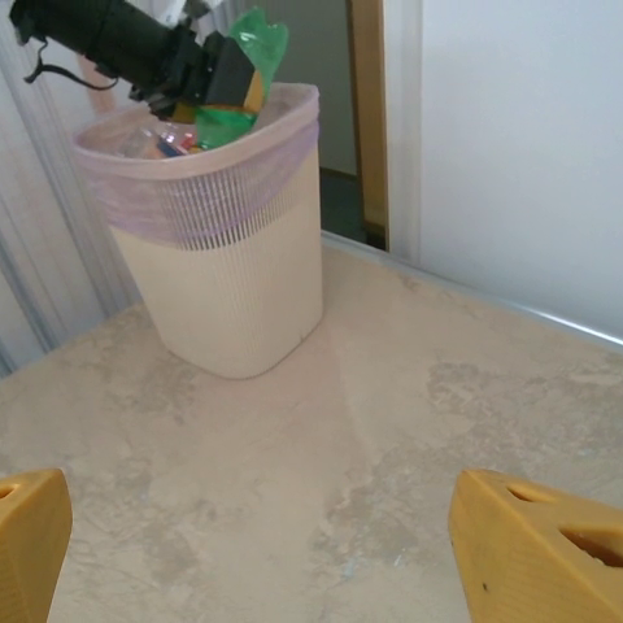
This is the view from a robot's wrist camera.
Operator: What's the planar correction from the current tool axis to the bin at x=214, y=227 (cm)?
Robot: Left: 4.8cm, down: 8.7cm
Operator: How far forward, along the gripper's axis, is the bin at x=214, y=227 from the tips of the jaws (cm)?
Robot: 42.8cm
